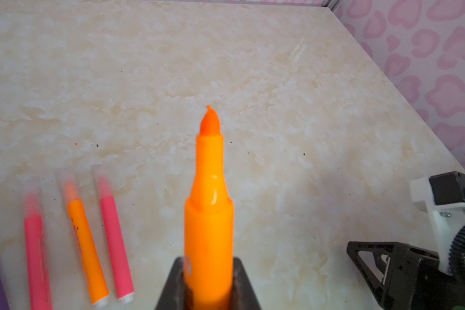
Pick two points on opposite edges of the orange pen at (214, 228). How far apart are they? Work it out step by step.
Real size ~ 1.4 cm
Edge pixels: (184, 228), (233, 229)
Size in the image = sqrt((233 - 184)**2 + (229 - 228)**2) = 49 px
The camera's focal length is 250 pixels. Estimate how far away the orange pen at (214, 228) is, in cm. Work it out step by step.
Distance = focal length * real size / size in the image = 250 * 1.4 / 49 = 7.1 cm
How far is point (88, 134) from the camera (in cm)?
31.8
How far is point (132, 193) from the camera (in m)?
0.296
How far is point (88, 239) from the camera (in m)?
0.250
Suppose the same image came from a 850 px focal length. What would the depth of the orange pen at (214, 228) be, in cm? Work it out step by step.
Distance = focal length * real size / size in the image = 850 * 1.4 / 49 = 24.3 cm
